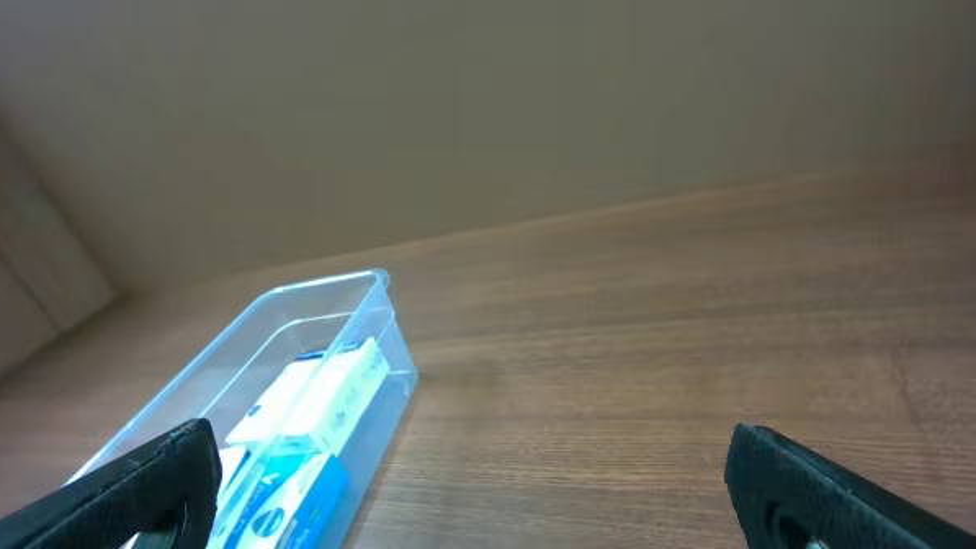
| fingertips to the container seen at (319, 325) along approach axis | 12.3 inches |
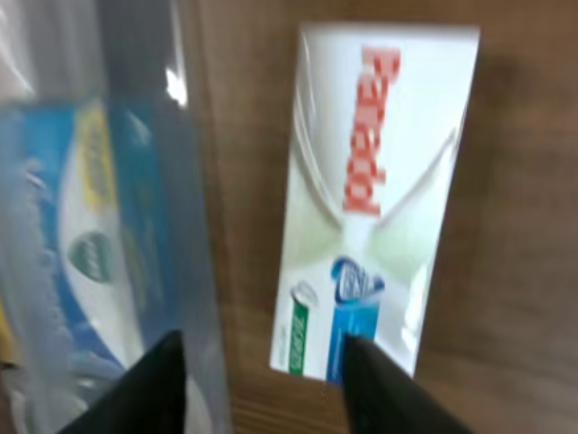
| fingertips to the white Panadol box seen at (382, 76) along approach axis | 2.1 inches |
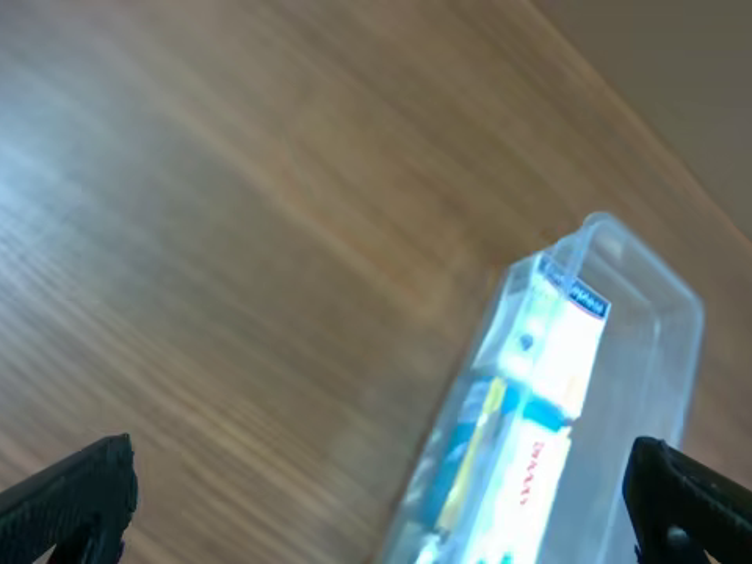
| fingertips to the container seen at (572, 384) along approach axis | 9.5 inches |
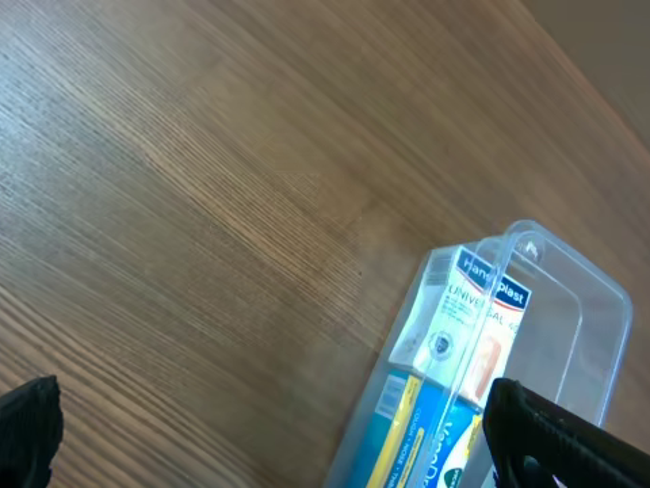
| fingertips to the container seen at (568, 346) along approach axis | 7.6 inches |
